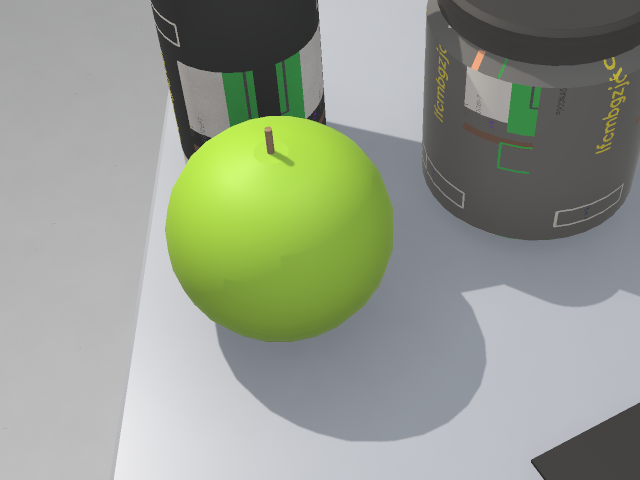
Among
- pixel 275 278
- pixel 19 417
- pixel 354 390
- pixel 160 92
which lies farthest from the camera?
pixel 160 92

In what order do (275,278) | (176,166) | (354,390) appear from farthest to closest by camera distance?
1. (176,166)
2. (354,390)
3. (275,278)

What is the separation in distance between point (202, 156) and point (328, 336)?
0.084m

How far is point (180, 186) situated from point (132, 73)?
4.738 feet

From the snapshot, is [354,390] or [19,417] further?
[19,417]

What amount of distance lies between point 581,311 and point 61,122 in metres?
1.404

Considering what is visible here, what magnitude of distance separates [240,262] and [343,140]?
0.059 m

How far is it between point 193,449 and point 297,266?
0.077 meters

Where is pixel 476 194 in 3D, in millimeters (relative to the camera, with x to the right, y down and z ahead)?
(60, -18, 383)

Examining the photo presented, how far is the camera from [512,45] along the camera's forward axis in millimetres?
329

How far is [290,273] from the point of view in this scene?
321mm

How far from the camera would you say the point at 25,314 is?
1.385 metres

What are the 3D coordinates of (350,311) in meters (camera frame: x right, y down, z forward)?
(0.011, 0.025, 0.345)

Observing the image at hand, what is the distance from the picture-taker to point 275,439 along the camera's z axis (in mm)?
344

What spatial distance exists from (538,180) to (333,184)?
0.086m

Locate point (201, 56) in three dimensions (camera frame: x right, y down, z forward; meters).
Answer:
(-0.043, -0.067, 0.362)

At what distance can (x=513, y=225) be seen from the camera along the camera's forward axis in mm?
386

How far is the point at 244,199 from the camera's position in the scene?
1.055 feet

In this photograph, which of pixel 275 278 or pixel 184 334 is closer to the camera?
pixel 275 278

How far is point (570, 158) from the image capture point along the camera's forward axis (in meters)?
0.358

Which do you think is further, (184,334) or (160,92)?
(160,92)

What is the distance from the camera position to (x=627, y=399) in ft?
1.139

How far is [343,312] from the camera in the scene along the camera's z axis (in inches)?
13.40
